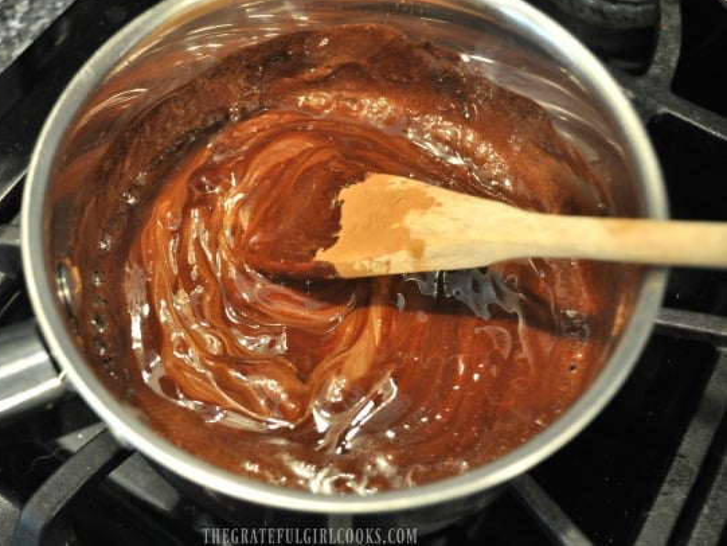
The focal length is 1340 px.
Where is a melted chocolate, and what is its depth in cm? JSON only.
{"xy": [337, 336], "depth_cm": 37.3}
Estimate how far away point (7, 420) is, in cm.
30.9
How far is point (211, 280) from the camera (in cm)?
38.1
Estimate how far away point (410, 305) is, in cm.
37.7
